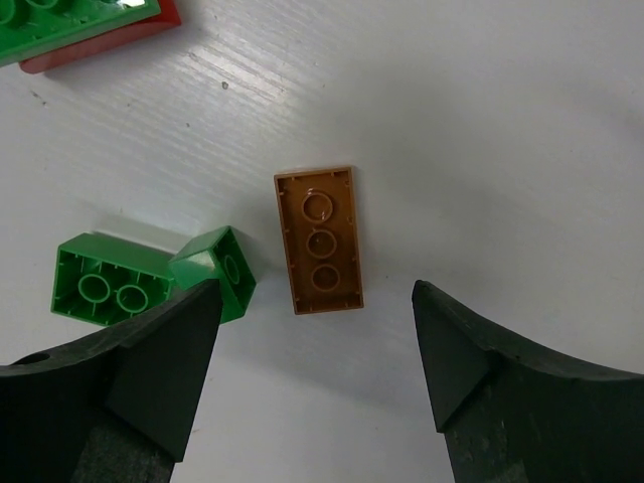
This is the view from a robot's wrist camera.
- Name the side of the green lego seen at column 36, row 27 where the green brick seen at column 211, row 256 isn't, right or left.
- left
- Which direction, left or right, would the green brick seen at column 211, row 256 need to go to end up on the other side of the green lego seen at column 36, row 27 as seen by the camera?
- left
